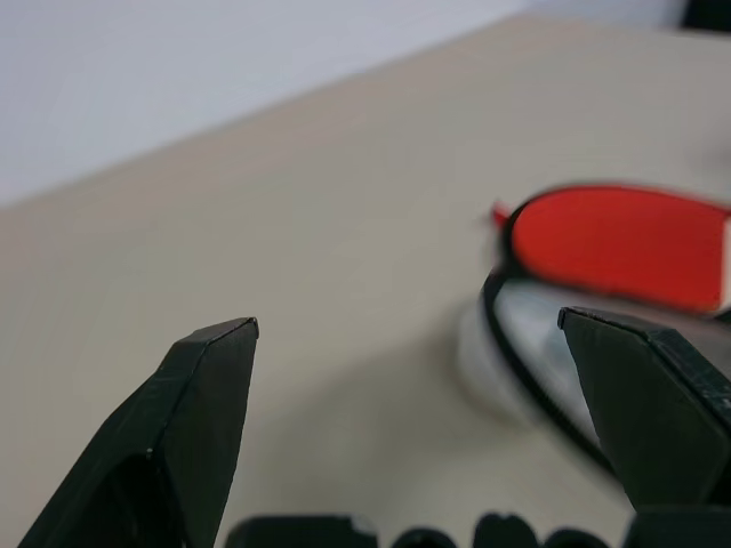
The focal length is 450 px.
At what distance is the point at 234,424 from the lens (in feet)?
0.280

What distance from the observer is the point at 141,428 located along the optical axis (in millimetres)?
61

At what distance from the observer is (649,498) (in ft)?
0.238

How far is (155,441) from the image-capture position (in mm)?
59

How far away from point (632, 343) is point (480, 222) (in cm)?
28.1

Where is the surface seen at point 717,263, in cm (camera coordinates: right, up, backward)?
(23.1, 0.7, -28.6)

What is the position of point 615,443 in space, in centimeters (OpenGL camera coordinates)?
(4.7, -3.2, -8.2)

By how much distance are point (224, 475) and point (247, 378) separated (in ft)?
0.074

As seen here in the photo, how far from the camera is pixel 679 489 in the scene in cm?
6.6

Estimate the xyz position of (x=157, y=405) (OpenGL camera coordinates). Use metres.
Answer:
(-0.029, -0.019, -0.064)

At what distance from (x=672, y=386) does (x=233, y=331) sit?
77 mm

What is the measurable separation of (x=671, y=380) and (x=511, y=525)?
0.035 metres

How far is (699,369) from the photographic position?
68mm

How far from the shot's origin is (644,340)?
0.076 m

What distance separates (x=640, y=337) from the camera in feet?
0.252

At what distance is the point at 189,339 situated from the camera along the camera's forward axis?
3.15 inches
